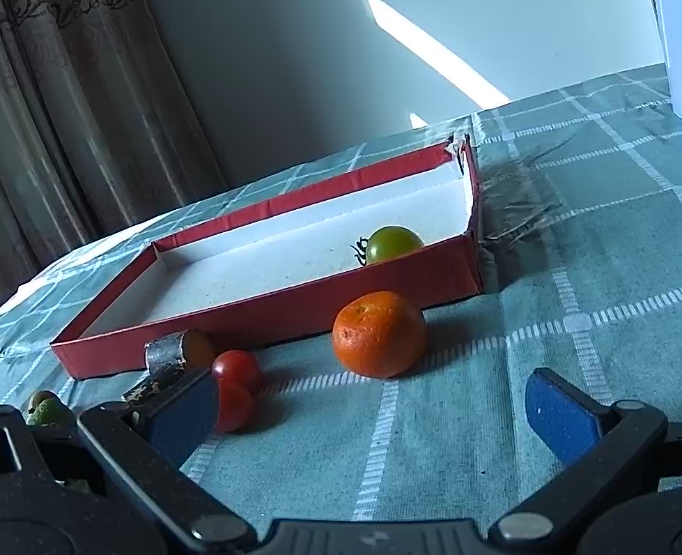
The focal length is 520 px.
distance camera point (539, 210)
Answer in inches.
Roughly 12.7 inches

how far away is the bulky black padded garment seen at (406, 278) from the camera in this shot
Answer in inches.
Bulky black padded garment not visible

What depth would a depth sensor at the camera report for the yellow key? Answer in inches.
No yellow key visible

Does point (302, 5) lie farther from the camera than the orange?
Yes

